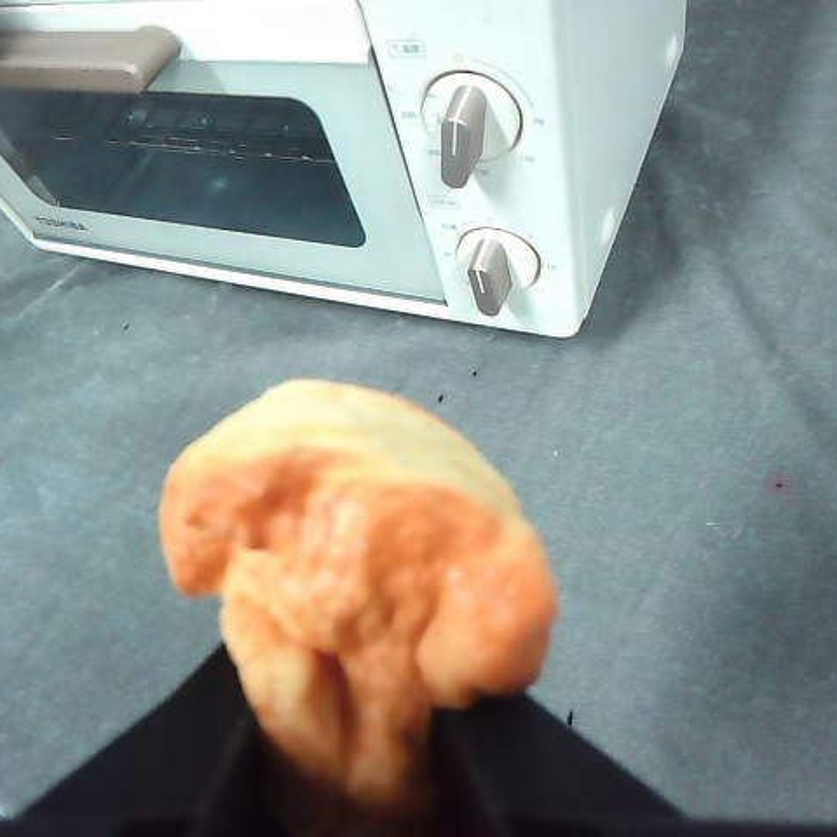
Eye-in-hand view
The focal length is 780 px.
Operator: Is the golden-orange bread's width bigger than 2 cm? (Y/N)
Robot: Y
Operator: distance from camera to the oven in cm?
Robot: 34.5 cm
Operator: Estimate the true distance between the golden-orange bread at pixel x=356, y=578 and the oven at pixel x=297, y=157. Report lengths in cm.
Robot: 29.8 cm
